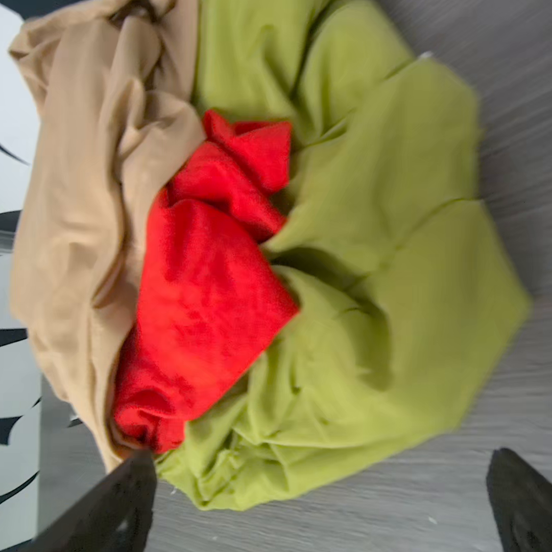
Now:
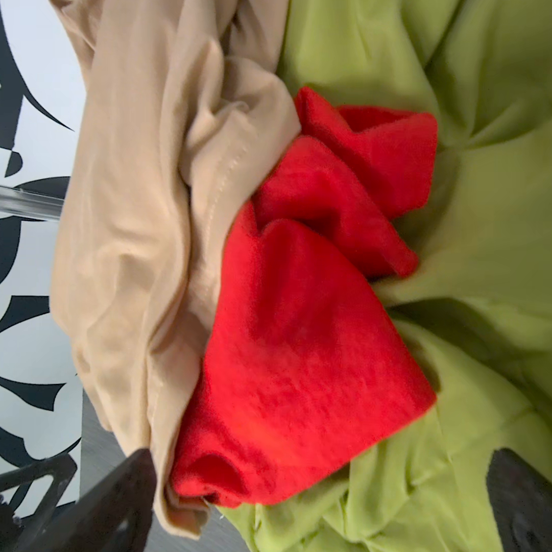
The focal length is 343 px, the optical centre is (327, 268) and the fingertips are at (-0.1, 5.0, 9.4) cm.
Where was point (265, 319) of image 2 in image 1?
[175, 267]
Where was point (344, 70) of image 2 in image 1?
[237, 98]
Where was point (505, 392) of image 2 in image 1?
[340, 299]
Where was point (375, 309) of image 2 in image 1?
[254, 253]
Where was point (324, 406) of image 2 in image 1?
[224, 331]
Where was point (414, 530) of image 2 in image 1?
[298, 420]
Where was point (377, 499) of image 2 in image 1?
[271, 402]
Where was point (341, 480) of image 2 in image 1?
[244, 392]
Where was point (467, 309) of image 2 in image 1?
[320, 252]
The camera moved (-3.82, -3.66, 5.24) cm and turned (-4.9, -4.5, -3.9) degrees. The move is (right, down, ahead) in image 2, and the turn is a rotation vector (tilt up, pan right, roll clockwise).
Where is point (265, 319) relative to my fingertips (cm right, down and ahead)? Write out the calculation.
Match in image 1: (175, 267)
Lens distortion: small
With the camera's turn undone = (175, 267) rotated by (4.9, 4.5, 3.9) degrees = (207, 229)
Disparity in y = 229 − 319 = -90 px
Pixels from centre = 229 − 268 = -39 px
Depth = (focal length × move down − pixels from centre × move ahead) ÷ disparity = (343 × (-3.66) − (-39) × 5.24) ÷ (-90) = (-1255.38 − (-204.36)) ÷ (-90) = -1051.02 ÷ (-90) = 11.7 cm
Right of the camera ≈ -2.1 cm
Down from the camera ≈ 1.6 cm
Offset = (right, down, depth) − fingertips = (-2.1, 1.6, 11.7) − (-0.1, 5.0, 9.4) = (-2.0, -3.4, 2.3) cm
Between the fingers? no
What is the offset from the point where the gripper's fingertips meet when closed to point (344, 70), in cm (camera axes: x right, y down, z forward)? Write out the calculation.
Match in image 1: (237, 98)
Lens distortion: small
With the camera's turn undone = (237, 98) rotated by (4.9, 4.5, 3.9) degrees = (275, 58)
Disparity in x = 275 − 344 = -69 px
Pixels from centre = 275 − 327 = -52 px
Depth = (focal length × move right − pixels from centre × move ahead) ÷ disparity = (343 × (-3.82) − (-52) × 5.24) ÷ (-69) = (-1310.26 − (-272.48)) ÷ (-69) = -1037.78 ÷ (-69) = 15.0 cm
Right of the camera ≈ 0.8 cm
Down from the camera ≈ -8.1 cm
Offset = (right, down, depth) − fingertips = (0.8, -8.1, 15.0) − (-0.1, 5.0, 9.4) = (0.9, -13.1, 5.6) cm
Between the fingers? no
